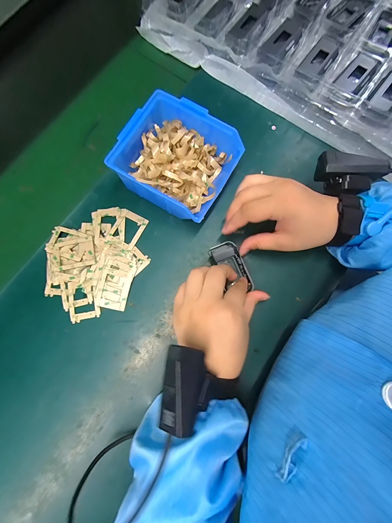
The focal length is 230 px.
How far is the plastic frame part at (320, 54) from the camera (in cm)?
33.0
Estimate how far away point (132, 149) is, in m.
0.267
